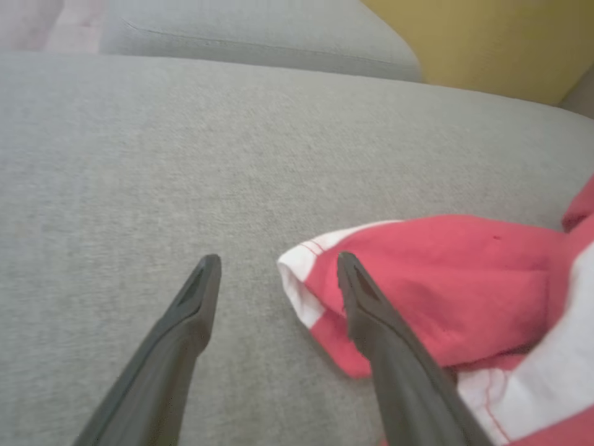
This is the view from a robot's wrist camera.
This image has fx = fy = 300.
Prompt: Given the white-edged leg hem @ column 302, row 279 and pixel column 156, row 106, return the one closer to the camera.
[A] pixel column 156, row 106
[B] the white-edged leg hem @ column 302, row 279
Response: [B] the white-edged leg hem @ column 302, row 279

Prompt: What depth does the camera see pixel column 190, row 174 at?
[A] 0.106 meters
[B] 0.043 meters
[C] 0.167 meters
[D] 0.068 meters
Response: [C] 0.167 meters

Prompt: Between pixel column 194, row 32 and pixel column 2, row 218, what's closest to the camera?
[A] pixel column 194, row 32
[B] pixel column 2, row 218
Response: [B] pixel column 2, row 218

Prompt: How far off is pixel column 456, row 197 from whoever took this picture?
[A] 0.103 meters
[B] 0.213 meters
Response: [B] 0.213 meters

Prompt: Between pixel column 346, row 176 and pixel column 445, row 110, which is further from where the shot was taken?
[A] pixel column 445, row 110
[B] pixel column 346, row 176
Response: [A] pixel column 445, row 110

